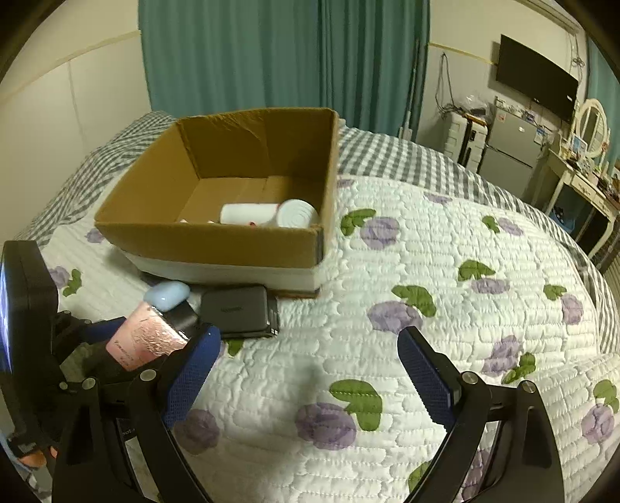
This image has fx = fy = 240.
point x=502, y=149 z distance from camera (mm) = 1042
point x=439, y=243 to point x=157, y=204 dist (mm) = 338
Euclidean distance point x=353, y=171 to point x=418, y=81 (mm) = 1839
